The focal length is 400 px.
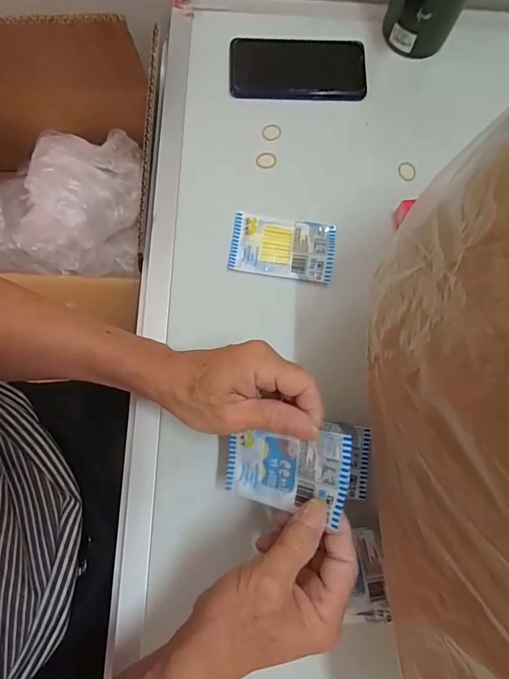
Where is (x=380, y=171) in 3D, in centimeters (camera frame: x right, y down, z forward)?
(13.5, -17.7, 46.4)

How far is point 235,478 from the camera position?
317 millimetres

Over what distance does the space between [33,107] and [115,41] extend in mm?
211

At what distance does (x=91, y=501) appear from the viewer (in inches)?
16.90

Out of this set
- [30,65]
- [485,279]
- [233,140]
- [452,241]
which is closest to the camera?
[485,279]

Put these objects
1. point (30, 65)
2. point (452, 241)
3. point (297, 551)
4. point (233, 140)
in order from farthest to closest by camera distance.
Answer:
1. point (30, 65)
2. point (233, 140)
3. point (297, 551)
4. point (452, 241)

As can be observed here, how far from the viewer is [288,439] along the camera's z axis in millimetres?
298

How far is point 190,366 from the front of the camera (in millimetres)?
297

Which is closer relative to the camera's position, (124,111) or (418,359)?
(418,359)

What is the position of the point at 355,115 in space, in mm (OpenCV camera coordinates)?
(111, -247, 489)

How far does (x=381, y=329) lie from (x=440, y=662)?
0.619 ft

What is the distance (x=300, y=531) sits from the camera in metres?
0.26

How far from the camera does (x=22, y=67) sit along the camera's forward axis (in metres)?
0.56

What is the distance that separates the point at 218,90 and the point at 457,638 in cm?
53.5

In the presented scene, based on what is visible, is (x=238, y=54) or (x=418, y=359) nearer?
(x=418, y=359)

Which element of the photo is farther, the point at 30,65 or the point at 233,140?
the point at 30,65

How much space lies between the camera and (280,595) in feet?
0.74

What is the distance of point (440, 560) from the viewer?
0.20 metres

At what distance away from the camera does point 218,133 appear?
47.1cm

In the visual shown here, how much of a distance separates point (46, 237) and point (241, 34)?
0.37 m

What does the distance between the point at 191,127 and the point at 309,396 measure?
1.155ft

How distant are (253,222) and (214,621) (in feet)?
1.17

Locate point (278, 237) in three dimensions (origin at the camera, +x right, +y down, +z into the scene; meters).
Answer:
(0.024, -0.101, 0.429)
